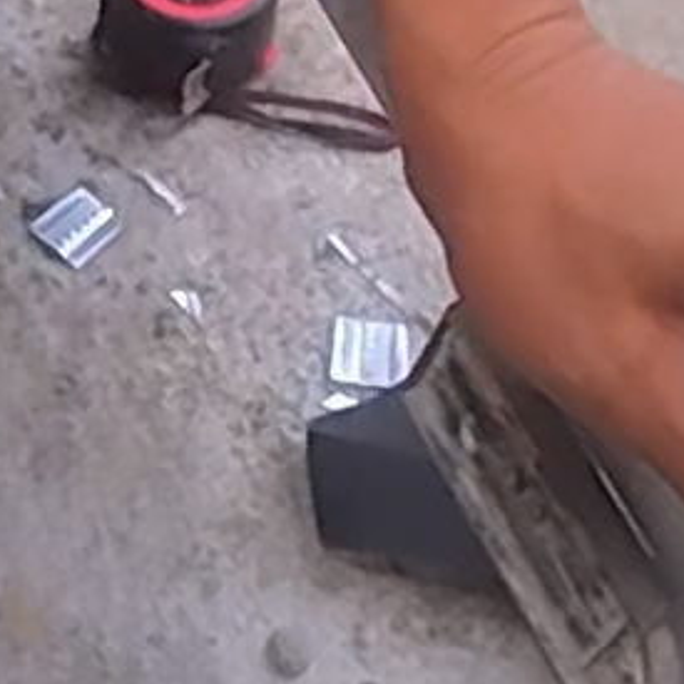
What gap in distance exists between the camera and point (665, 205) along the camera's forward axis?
0.920 ft

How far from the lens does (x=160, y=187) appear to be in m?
0.648

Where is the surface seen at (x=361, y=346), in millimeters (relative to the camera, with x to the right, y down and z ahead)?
(7, 2, 615)

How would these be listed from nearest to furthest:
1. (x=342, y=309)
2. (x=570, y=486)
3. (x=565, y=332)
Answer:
(x=565, y=332) < (x=570, y=486) < (x=342, y=309)

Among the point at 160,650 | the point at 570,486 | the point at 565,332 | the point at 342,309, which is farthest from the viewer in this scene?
the point at 342,309

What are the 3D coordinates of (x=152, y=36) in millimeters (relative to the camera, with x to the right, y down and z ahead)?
(-77, -124, 647)

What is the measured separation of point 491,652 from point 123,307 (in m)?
0.187

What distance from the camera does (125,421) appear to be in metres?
0.587

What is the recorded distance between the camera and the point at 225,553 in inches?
22.08

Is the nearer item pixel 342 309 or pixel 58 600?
pixel 58 600

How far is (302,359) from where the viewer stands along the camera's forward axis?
611 mm

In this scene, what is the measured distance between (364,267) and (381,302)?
0.019m

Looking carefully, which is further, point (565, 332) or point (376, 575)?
point (376, 575)

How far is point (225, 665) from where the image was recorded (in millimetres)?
539

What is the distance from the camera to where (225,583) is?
21.82 inches

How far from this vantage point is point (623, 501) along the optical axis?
356 mm

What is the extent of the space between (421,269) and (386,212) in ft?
0.106

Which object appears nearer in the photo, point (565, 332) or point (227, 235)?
point (565, 332)

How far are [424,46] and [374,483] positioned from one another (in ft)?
0.885

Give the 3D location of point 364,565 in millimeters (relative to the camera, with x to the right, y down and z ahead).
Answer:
(7, 76, 564)

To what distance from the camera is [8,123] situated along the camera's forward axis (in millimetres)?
662

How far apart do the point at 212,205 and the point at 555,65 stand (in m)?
0.368

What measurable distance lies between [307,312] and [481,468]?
240 millimetres
